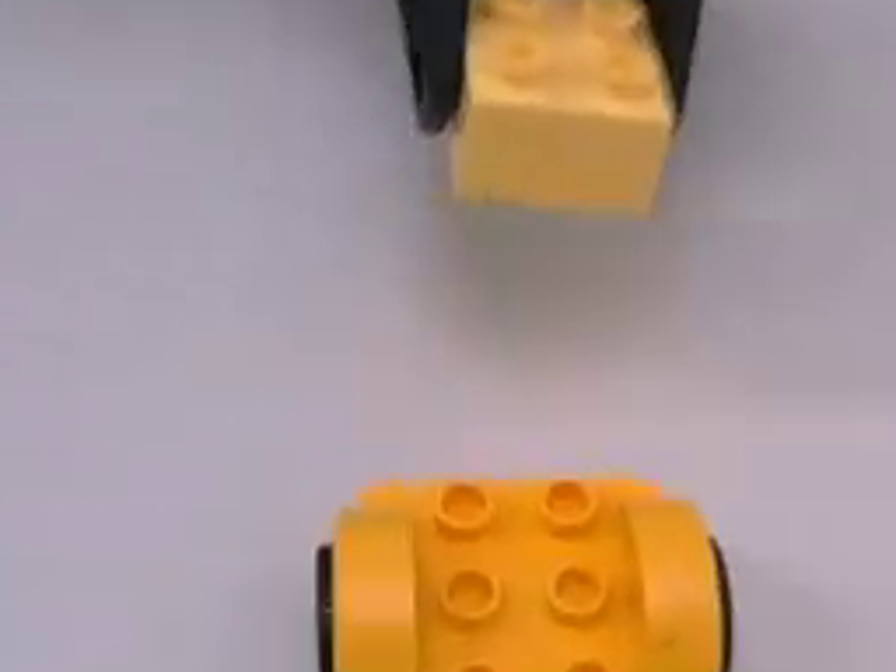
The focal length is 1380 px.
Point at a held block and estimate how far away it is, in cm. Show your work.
Pixel: (568, 134)
Edge pixels: (468, 87), (672, 114)
Size in the image = √((672 − 468)² + (114 − 87)²) = 206 px
Real size ≈ 3.2 cm
Distance = focal length × real size ÷ size in the image = 1380 × 3.2 ÷ 206 = 21.4 cm
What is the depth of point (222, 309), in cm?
26.4
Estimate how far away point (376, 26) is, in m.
0.32
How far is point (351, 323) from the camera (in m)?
0.27
